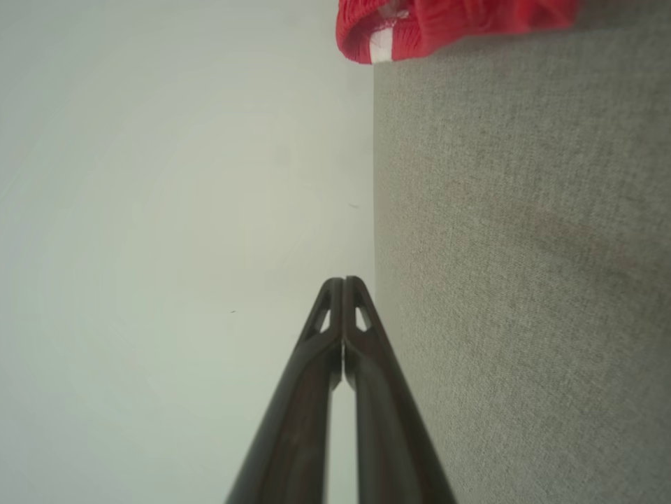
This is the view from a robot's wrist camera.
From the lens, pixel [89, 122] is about 353 millimetres away.
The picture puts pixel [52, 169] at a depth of 365 millimetres.
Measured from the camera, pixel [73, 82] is 338 millimetres away.
